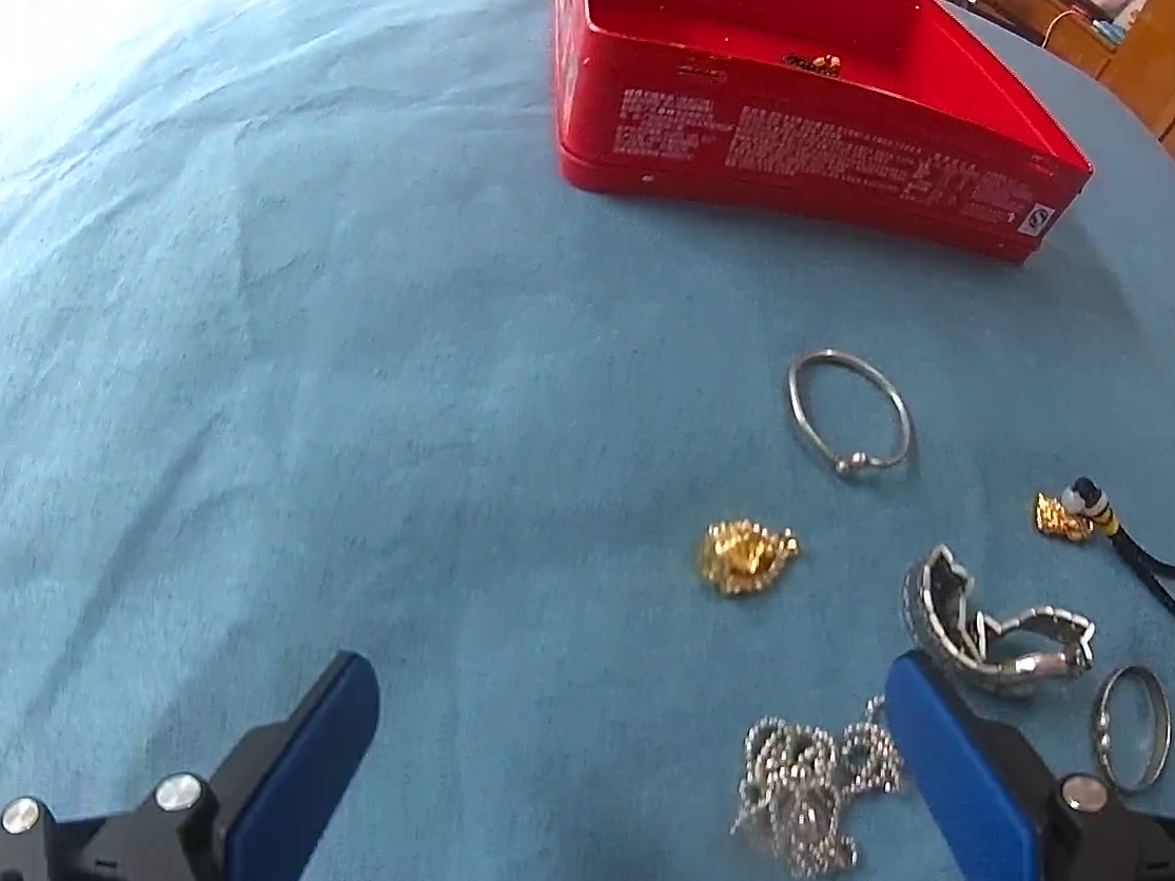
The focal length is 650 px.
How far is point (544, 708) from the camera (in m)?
0.15
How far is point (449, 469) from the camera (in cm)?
17.5
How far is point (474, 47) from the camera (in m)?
0.28
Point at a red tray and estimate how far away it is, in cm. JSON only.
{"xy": [679, 95], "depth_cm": 20.2}
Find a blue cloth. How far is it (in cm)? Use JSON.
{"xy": [251, 352], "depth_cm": 17.9}
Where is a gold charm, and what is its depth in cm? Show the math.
Location: (743, 556)
Endpoints: (739, 594), (755, 523)
Size in the image = sqrt((755 - 739)^2 + (594 - 523)^2) = 73 px
Actual size: about 2.1 cm
Distance = focal length * actual size / size in the image = 650 * 2.1 / 73 = 18.7 cm
